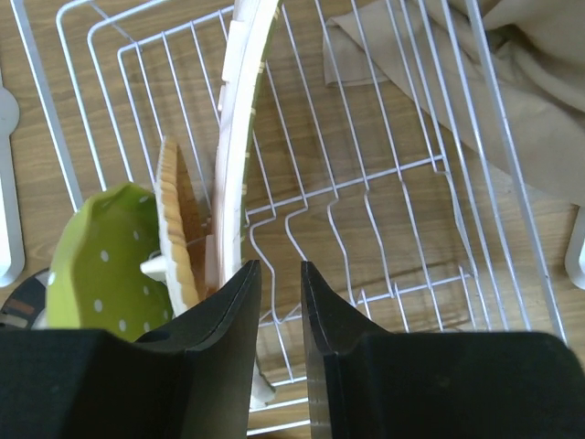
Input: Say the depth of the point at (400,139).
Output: 34.4 cm.
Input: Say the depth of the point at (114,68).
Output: 37.1 cm.
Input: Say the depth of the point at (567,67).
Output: 22.4 cm.
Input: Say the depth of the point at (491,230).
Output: 34.2 cm.
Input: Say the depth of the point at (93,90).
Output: 37.6 cm.
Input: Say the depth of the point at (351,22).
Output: 32.8 cm.
